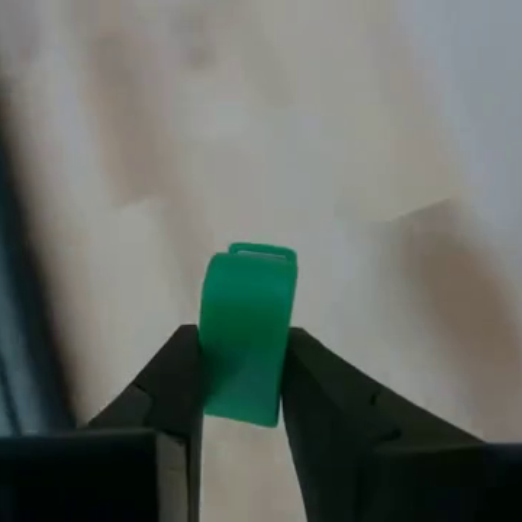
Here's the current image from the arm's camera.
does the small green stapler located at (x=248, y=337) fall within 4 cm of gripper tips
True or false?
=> true
